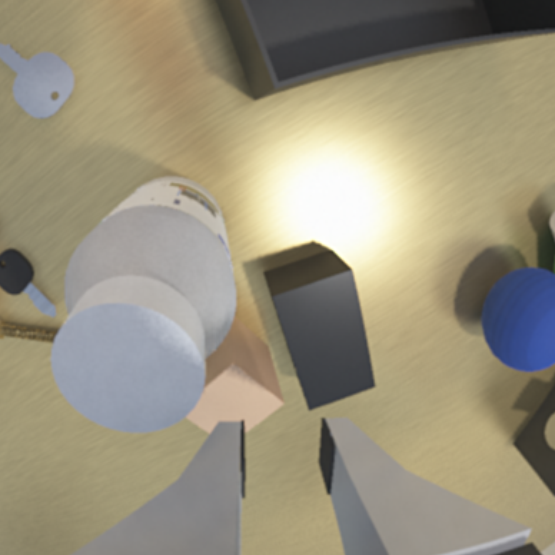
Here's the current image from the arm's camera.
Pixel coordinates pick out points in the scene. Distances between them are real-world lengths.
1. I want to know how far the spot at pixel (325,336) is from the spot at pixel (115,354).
Around 11 cm.
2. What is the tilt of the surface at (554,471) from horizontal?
Around 90 degrees.
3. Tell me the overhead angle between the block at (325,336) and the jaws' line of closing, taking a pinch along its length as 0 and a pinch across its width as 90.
Around 73 degrees.
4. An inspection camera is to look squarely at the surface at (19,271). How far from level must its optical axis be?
Around 89 degrees.
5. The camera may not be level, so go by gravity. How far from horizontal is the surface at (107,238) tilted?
Around 65 degrees.
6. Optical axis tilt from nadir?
Around 24 degrees.
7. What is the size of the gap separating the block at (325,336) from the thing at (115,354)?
Around 2 cm.
